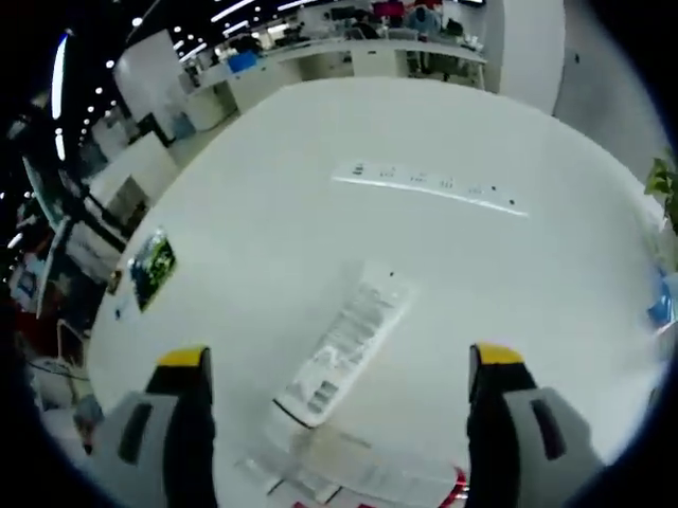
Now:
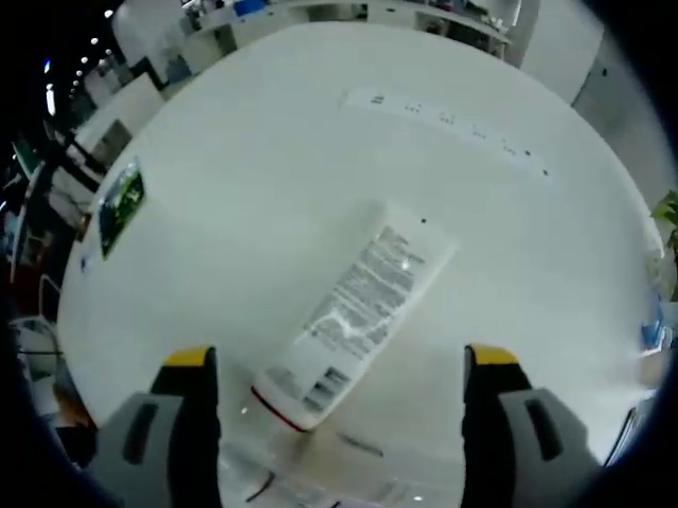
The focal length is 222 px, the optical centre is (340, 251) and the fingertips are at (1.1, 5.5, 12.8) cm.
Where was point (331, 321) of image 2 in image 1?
[326, 351]
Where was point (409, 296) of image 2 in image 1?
[378, 331]
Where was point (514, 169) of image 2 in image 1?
[478, 210]
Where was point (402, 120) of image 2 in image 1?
[378, 187]
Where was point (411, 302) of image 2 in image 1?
[382, 334]
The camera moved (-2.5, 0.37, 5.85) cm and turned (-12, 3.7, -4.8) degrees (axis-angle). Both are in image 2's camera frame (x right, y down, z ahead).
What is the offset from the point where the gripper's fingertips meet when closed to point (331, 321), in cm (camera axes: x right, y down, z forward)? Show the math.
Match in image 1: (326, 351)
Lens distortion: too large to triangulate
Depth ≈ 13.0 cm
Right of the camera ≈ -0.6 cm
Down from the camera ≈ 4.3 cm
Offset = (right, down, depth) - fingertips = (-0.6, 4.3, 13.0) - (1.1, 5.5, 12.8) = (-1.7, -1.2, 0.2) cm
Between the fingers? maybe
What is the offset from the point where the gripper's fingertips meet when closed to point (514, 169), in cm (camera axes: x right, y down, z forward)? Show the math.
Match in image 1: (478, 210)
Lens distortion: too large to triangulate
Depth ≈ 17.4 cm
Right of the camera ≈ 18.8 cm
Down from the camera ≈ -8.9 cm
Offset = (right, down, depth) - fingertips = (18.8, -8.9, 17.4) - (1.1, 5.5, 12.8) = (17.7, -14.4, 4.6) cm
Between the fingers? no
